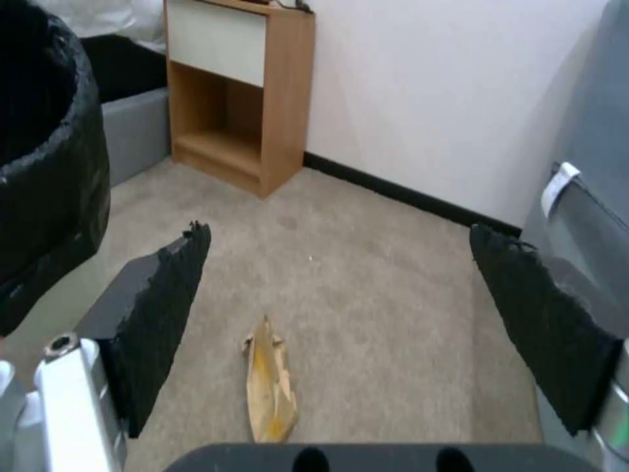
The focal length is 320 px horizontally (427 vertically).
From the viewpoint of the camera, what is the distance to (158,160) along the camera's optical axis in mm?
1157

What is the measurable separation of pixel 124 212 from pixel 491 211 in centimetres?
116.3

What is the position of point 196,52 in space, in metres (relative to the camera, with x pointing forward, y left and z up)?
(1.003, 0.369, 0.436)

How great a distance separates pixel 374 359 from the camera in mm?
652

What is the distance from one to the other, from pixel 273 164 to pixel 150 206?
0.393m

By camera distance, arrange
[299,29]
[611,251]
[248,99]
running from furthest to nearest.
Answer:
1. [248,99]
2. [299,29]
3. [611,251]

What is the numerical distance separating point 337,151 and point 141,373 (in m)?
1.222

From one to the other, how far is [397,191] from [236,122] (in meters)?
0.712

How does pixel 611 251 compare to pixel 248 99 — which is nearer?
pixel 611 251

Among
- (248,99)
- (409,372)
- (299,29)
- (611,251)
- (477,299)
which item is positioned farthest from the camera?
(248,99)

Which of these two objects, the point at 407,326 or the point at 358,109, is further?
the point at 358,109

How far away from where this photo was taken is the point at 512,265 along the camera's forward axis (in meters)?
0.101

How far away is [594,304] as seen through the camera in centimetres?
7.8

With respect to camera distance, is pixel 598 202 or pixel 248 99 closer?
pixel 598 202

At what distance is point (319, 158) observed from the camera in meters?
1.299

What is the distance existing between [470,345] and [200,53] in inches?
38.43

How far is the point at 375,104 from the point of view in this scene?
1150 millimetres

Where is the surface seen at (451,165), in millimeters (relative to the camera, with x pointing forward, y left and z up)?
(1106, -473, 186)

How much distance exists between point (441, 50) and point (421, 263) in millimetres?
519

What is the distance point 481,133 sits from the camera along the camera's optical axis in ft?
3.407

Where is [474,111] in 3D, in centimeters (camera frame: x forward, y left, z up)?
(102.8, -51.6, 30.5)

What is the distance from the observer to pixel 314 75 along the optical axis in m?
1.212

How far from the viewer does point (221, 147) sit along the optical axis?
1173mm
